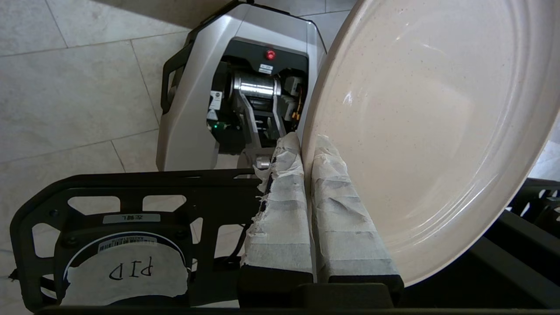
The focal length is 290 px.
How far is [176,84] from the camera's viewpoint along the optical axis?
0.858m

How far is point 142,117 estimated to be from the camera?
1.075m

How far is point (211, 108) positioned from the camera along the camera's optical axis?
0.924m

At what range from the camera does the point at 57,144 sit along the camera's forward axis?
101.9 centimetres

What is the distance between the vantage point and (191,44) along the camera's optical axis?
0.795 meters

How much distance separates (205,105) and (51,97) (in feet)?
1.763

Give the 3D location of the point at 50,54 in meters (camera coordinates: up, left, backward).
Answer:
(0.338, 0.715, -0.878)

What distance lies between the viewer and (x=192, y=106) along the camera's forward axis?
86.1 centimetres

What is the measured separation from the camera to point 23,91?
0.905 meters

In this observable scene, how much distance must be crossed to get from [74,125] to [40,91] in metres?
0.140

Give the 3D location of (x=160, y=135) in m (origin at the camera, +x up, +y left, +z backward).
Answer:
(0.086, 0.387, -0.920)

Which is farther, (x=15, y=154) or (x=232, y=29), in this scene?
(x=15, y=154)

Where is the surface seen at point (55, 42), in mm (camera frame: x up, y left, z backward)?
(370, 692, -867)

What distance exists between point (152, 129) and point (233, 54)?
497mm

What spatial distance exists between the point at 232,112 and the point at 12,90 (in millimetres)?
693

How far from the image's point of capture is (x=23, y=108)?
92.8 cm

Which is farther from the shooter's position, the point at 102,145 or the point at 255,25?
the point at 102,145

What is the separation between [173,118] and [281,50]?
0.391 meters

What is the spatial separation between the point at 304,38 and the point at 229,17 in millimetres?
239

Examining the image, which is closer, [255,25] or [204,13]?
[255,25]

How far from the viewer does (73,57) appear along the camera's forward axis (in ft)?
2.957
